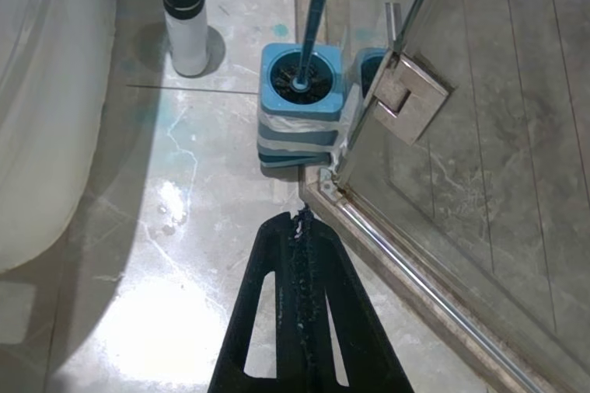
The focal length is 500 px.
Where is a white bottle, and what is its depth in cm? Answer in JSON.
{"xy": [183, 30], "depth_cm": 68.5}
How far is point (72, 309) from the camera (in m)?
0.664
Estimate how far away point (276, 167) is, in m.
0.684
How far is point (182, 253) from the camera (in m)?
0.687
